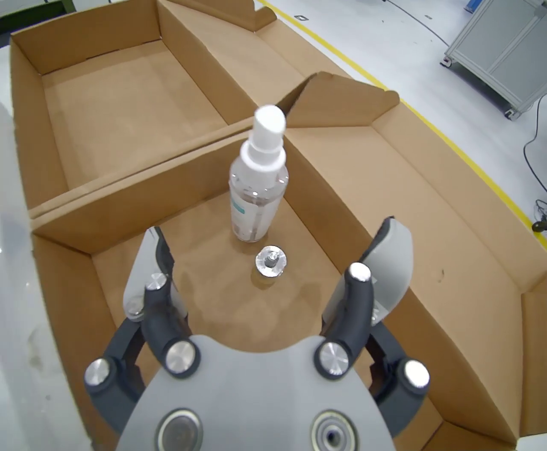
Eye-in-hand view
Give the depth of the bottle at pixel (258, 188) relative to the camera.
Answer: I'd say 12.6 cm.
What's the as-the-crow-flies distance from the spot at (270, 48) to the spot at (230, 276)?
Answer: 43.7 cm or so.
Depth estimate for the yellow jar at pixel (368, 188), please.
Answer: I can't answer that: there isn't a yellow jar in the photo.
